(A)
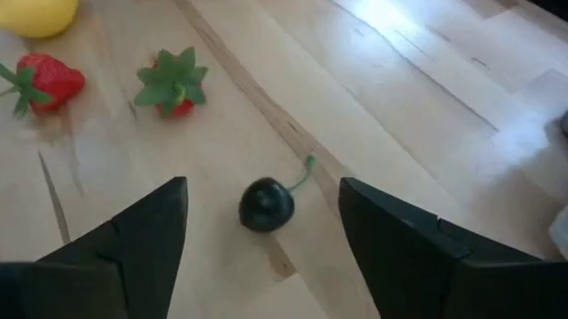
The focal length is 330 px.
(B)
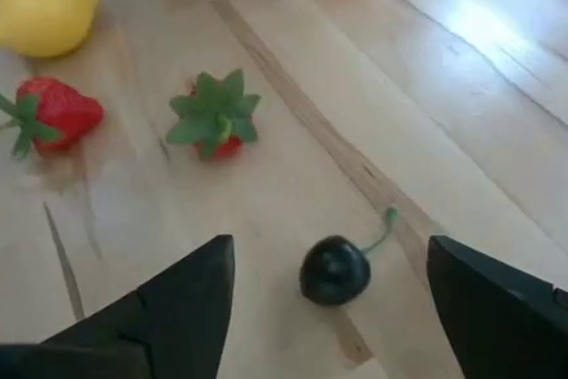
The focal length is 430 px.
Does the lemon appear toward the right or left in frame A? Left
